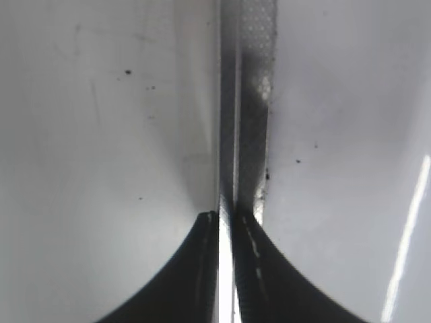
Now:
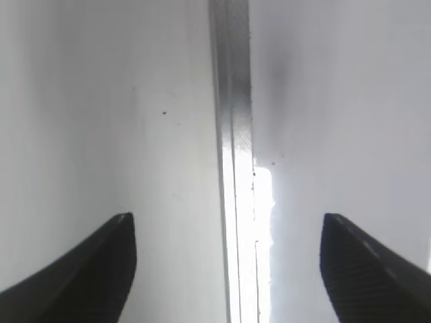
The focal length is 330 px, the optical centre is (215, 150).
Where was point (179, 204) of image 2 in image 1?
[140, 213]
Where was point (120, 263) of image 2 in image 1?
on the gripper
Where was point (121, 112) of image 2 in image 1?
[32, 60]
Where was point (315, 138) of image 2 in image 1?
[362, 116]
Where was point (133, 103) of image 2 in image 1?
[53, 44]
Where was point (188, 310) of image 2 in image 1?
out of view
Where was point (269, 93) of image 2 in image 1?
[294, 36]
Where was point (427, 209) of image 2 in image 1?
out of view
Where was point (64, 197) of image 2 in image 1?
out of view
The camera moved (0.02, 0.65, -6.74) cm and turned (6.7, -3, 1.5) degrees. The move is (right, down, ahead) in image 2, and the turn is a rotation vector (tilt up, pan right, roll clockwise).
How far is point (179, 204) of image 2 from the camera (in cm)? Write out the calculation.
Same point in image 1: (140, 213)
Lens distortion: small
With the camera's turn undone = (140, 213) rotated by (-6.7, 3, -1.5) degrees = (158, 255)
Shift in y = 255 - 204 = 51 px
Pixels from centre = 255 - 150 = 105 px
Depth = (focal length × move down - pixels from centre × move ahead) / shift = (330 × 0.65 - 105 × (-6.74)) / 51 = (214.5 - (-707.7)) / 51 = 922.2 / 51 = 18.1 cm
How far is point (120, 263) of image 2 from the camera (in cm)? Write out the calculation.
Same point in image 1: it moves with the camera, so can't triangulate
Depth by eye ≈ 10.5 cm
